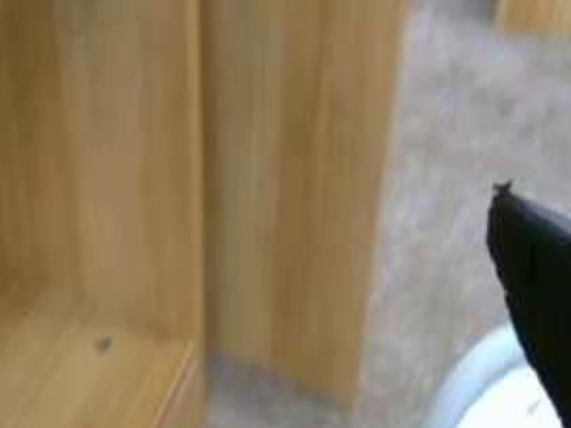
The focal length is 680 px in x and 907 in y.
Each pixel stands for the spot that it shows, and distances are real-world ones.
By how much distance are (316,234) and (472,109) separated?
475 mm

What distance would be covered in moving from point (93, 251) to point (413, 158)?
48.3 cm

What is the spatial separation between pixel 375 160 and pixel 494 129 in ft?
1.541

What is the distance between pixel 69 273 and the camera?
0.591 metres

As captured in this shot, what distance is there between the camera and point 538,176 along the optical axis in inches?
35.66

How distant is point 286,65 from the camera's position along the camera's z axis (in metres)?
0.537

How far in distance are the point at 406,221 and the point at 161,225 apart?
14.84 inches

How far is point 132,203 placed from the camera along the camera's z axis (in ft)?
1.817

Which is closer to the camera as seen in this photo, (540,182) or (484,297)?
(484,297)

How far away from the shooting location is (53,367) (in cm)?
53.0

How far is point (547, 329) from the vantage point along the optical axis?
11.2cm

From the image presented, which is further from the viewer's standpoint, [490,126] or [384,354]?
[490,126]

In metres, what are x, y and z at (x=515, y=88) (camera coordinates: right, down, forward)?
(0.318, -0.133, 1.033)

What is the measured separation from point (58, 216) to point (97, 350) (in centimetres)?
10.5

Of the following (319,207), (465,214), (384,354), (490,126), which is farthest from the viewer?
(490,126)

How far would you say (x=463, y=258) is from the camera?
0.807 metres

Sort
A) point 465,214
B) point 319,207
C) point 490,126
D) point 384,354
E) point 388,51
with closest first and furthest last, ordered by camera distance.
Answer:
point 388,51 → point 319,207 → point 384,354 → point 465,214 → point 490,126

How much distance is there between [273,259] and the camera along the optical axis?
0.622 meters

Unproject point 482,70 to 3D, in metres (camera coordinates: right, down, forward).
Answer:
(0.282, -0.158, 1.066)

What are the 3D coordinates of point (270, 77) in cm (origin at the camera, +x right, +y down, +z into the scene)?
(-1.4, -8.1, 54.5)

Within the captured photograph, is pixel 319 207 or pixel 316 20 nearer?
pixel 316 20

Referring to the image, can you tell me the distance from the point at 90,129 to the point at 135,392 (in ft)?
0.536

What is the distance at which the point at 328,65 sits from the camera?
1.725 feet
